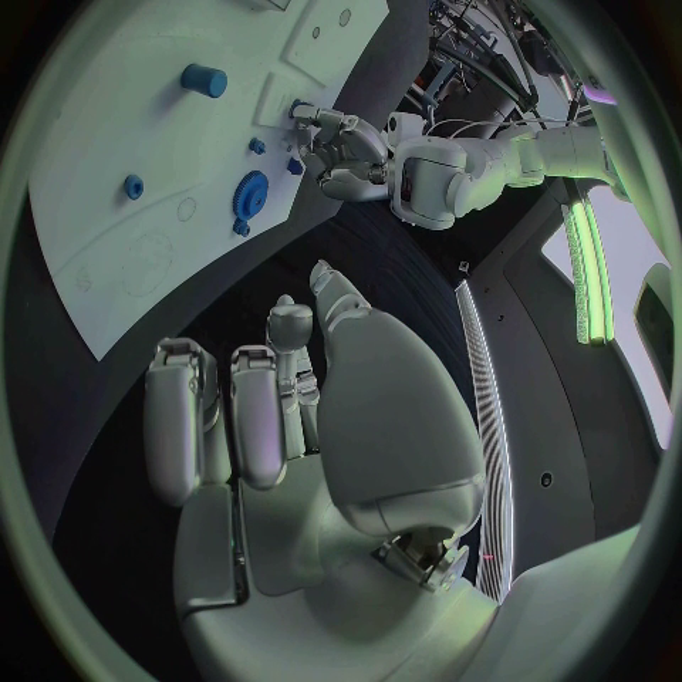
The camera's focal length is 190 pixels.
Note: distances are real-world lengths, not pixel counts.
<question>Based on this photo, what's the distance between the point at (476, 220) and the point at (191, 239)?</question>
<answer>3.32 m</answer>
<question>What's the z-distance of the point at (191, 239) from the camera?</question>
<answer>0.18 m</answer>
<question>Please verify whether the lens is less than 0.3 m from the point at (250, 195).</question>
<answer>yes</answer>
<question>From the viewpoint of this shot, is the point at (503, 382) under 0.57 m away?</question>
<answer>no</answer>
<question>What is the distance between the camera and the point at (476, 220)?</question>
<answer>2.19 m</answer>
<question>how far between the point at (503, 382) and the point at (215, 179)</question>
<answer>2.09 m</answer>
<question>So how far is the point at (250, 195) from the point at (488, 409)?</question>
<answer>1.96 m</answer>
